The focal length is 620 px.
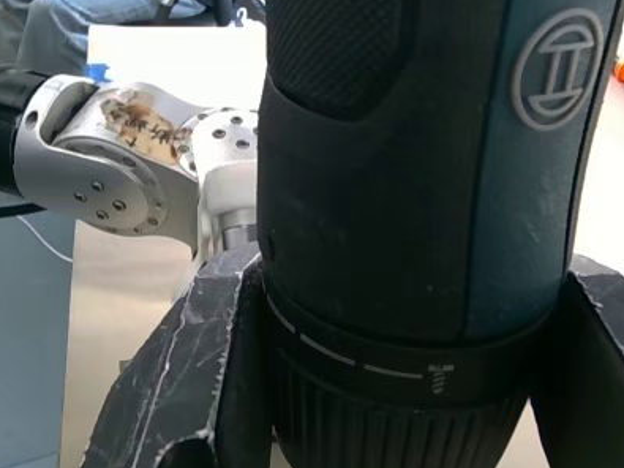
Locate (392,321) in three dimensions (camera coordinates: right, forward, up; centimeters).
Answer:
(0.9, 6.6, -0.9)

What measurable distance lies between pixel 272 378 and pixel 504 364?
0.030 m

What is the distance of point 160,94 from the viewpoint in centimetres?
26.7

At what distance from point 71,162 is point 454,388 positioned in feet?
0.723

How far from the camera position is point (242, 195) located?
0.665 ft

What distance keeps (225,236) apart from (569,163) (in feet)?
0.494

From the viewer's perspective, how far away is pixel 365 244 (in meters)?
0.063

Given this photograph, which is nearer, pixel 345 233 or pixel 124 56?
pixel 345 233

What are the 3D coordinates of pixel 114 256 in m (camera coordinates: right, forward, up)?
(-0.095, 0.310, -0.011)

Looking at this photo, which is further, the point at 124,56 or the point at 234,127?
the point at 124,56

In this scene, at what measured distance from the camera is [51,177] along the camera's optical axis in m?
0.261

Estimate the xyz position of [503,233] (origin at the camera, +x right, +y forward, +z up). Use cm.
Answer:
(1.9, 6.1, 0.0)

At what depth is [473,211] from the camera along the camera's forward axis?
0.195ft

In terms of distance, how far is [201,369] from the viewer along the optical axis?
65mm

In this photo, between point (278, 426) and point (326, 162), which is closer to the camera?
point (326, 162)

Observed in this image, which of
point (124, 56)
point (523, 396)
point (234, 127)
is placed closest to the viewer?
point (523, 396)

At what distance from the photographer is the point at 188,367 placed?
6.5 cm

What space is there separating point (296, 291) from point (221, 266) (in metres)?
0.014

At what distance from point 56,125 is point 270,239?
0.718 feet

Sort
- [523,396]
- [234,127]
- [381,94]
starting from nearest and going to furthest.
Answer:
[381,94] < [523,396] < [234,127]

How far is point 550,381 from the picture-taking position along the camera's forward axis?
0.257 feet

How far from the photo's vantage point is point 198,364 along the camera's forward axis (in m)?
0.066
